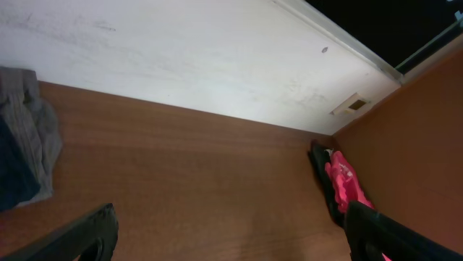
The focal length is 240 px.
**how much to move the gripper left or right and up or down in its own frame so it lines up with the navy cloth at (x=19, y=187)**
Left: 29.4 centimetres, then down: 14.0 centimetres.

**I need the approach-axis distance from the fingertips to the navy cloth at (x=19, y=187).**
18.4 centimetres.

